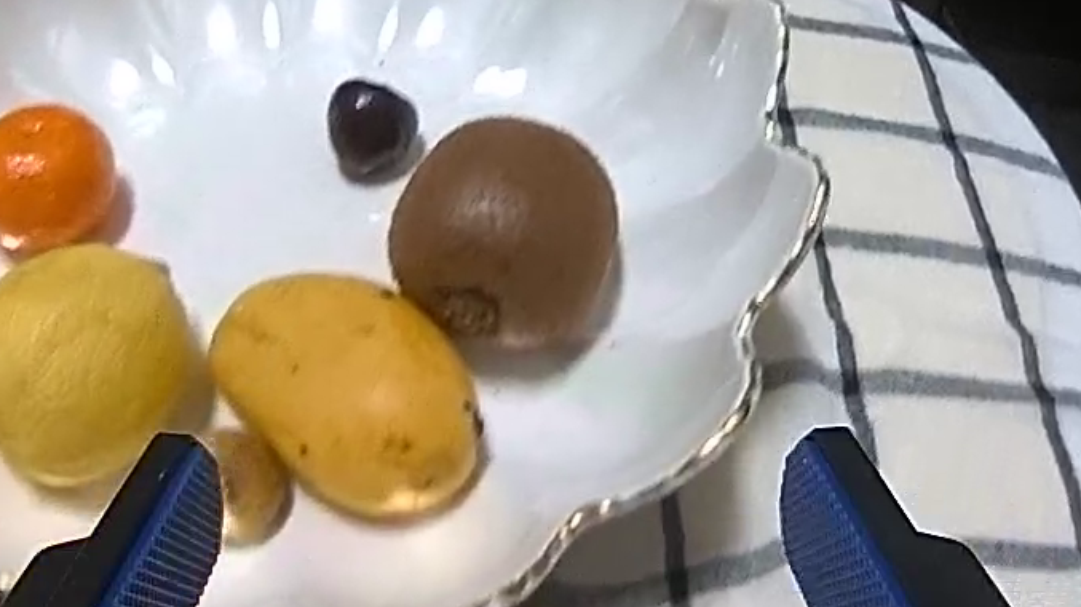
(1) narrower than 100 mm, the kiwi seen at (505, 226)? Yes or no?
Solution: yes
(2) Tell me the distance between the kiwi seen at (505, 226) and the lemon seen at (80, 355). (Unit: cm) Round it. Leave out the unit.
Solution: 10
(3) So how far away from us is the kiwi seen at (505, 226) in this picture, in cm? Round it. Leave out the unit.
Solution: 24
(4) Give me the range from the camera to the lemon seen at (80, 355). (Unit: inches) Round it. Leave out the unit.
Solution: 8
